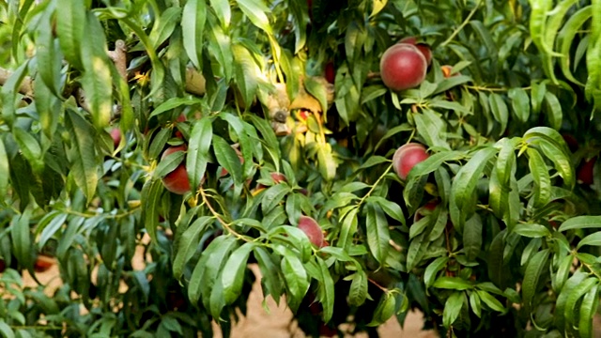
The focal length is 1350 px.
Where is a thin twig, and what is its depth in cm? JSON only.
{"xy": [219, 216], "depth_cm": 186.4}
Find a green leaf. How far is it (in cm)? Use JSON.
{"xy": [97, 73], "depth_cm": 151.7}
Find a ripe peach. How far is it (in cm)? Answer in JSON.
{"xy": [177, 174], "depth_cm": 191.5}
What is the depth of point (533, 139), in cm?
183.0
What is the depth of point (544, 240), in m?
1.967
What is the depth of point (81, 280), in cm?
234.4
